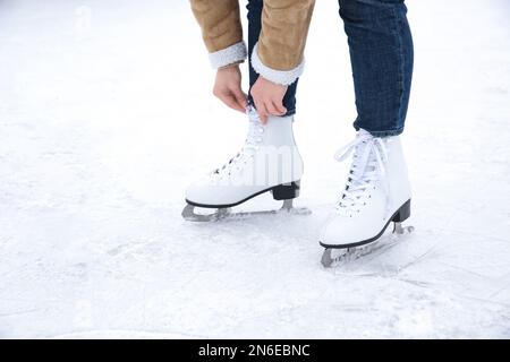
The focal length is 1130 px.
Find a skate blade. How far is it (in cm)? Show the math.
Location: (231, 215)
Edge pixels: (183, 216), (309, 209)
Size in pixels = √((309 - 183)² + (216 - 209)²) = 126 px
Physical size ≈ 27.9 cm
Depth = focal length · physical size / size in pixels = 1130 · 27.9 / 126 = 250.2 cm
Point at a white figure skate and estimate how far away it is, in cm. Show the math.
Location: (367, 198)
Edge pixels: (345, 259), (391, 137)
Size in pixels = √((391 - 345)² + (259 - 137)²) = 130 px
Physical size ≈ 26.2 cm
Depth = focal length · physical size / size in pixels = 1130 · 26.2 / 130 = 227.7 cm
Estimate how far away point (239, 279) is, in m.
2.209
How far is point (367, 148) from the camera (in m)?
2.247
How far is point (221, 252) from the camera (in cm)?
232.4
